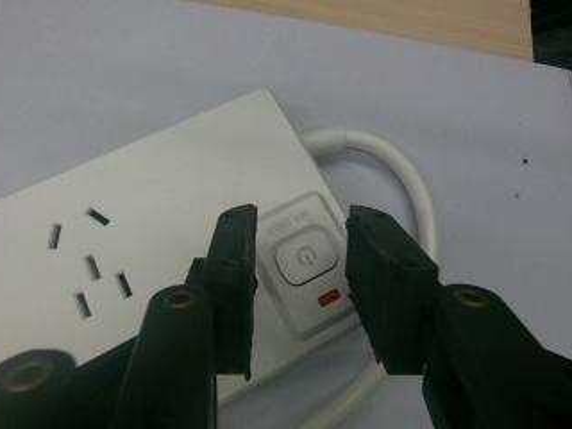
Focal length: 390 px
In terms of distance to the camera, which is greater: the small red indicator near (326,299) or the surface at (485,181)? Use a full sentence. Measured from the camera, the farther of the small red indicator near (326,299) and the surface at (485,181) is the surface at (485,181).
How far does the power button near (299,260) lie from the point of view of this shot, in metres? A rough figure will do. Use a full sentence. The camera is separated from the power button near (299,260) by 0.12 m.
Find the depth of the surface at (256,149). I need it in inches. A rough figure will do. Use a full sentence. The surface at (256,149) lies at roughly 5 in from the camera.
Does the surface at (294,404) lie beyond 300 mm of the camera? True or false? False.
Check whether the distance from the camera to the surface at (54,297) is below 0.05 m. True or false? False.
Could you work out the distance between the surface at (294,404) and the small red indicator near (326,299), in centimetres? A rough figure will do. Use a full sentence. Measured in 3D, the distance from the surface at (294,404) to the small red indicator near (326,299) is 4 cm.
